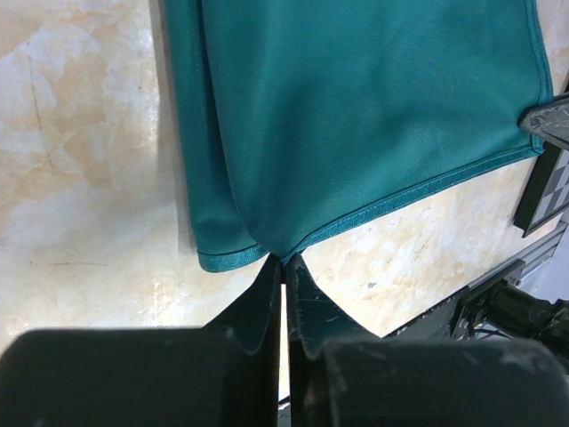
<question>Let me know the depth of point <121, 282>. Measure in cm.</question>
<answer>15.8 centimeters</answer>
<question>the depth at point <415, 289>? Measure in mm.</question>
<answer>372 millimeters</answer>
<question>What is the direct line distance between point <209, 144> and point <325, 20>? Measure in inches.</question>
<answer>3.0 inches</answer>
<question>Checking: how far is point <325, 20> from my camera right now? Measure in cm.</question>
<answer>16.5 centimeters</answer>
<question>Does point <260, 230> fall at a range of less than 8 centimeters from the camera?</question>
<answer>no</answer>
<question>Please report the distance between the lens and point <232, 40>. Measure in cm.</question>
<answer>13.7 centimeters</answer>
